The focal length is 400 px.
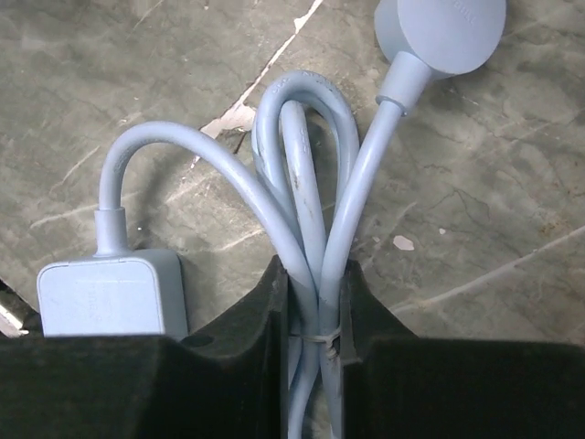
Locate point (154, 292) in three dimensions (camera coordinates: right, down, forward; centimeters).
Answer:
(-4.8, 2.6, 14.7)

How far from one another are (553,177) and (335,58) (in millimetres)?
93

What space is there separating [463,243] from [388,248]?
2.9cm

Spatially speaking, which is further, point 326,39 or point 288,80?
point 326,39

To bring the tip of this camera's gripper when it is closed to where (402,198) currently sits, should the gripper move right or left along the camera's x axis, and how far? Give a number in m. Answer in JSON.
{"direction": "right", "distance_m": 0.031}

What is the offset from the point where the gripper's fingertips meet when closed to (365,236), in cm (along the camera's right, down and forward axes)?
(1.8, -1.1, 0.5)

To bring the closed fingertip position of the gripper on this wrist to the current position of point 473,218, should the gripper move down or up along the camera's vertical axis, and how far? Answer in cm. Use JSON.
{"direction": "up", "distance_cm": 1.8}

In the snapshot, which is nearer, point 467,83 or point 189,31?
point 467,83

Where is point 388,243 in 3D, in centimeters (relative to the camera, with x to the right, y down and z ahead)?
(3.8, 0.9, 15.2)

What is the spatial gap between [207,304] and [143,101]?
0.087 metres

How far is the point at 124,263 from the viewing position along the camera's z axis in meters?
0.148

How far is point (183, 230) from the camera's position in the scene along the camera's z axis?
171 millimetres

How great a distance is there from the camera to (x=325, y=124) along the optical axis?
5.98 inches

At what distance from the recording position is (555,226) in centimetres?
13.8

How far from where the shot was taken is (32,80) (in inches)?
6.99

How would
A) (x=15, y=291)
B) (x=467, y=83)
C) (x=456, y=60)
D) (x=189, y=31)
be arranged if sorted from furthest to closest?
1. (x=15, y=291)
2. (x=189, y=31)
3. (x=467, y=83)
4. (x=456, y=60)

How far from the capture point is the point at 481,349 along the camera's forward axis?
0.103 ft

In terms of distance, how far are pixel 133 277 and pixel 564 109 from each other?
166 mm

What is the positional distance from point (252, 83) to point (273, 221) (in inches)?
2.56

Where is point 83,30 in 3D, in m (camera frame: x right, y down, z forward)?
(-0.084, -0.077, 0.170)

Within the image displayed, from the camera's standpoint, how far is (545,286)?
14.1cm

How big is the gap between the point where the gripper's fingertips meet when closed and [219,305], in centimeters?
5.1

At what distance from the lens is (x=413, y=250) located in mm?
151

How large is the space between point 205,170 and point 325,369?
0.090 metres

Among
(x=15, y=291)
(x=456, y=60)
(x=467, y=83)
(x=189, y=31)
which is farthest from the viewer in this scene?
(x=15, y=291)

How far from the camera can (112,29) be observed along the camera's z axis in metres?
0.167
